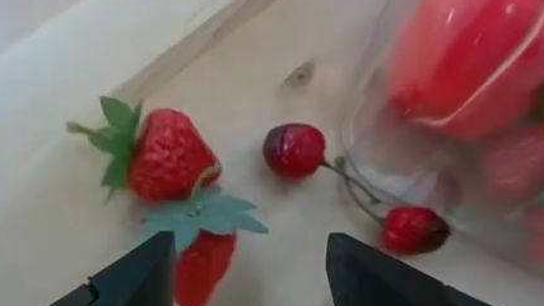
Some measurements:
> A tray lid slides in from the camera's right side. Which is hidden last: the larger glossy red toy fruit at (484, 43) or the red strawberry toy at (158, 162)?
The red strawberry toy.
> Swiping on a touchscreen showing this image from the larger glossy red toy fruit at (484, 43) straight over to the red strawberry toy at (158, 162), would the swipe go left or right?
Left.
> Suppose the wrist-camera picture is spun 180 degrees. Of the larger glossy red toy fruit at (484, 43) or the red strawberry toy at (158, 162), which ends up closer to the image's bottom?
The larger glossy red toy fruit.
